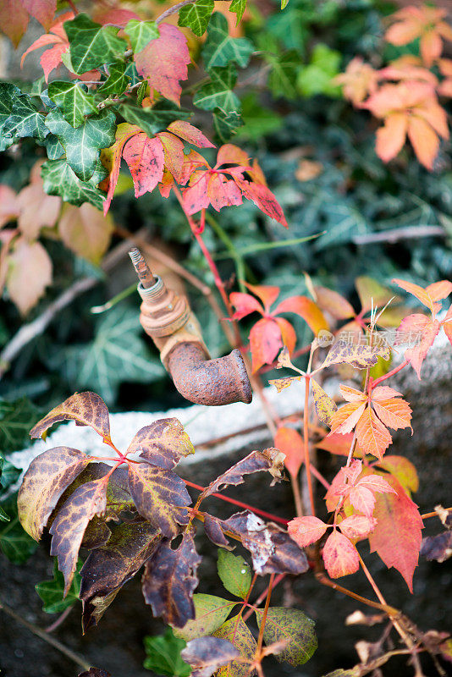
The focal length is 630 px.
(1) does the red leaf @ (397, 531) exceed 100 centimeters in distance from the camera
Yes or no?
Solution: No
(2) How long would a straight line from the red leaf @ (397, 531) to the brown withered leaf @ (75, 525) be?
Solution: I get 19.2 centimeters.
(3) What is the distance between the camera and the variegated ivy leaf @ (83, 140)?
Solution: The camera is 37.4 centimeters from the variegated ivy leaf @ (83, 140).
(4) What distance separates the surface at (130, 134) from the camera?
Solution: Approximately 38.1 centimeters.
(5) What's the camera depth reading for the metal pipe?
Solution: 42.2 centimeters or so.
(6) closer to camera: the brown withered leaf @ (75, 525) or the surface at (429, 415)?
Solution: It's the brown withered leaf @ (75, 525).
(7) is the surface at (106, 114) further away than 60 centimeters from cam
Yes or no?
Solution: No
(8) Guess how far the surface at (6, 96) is from the lens.
Solution: Looks like 39.2 centimeters.
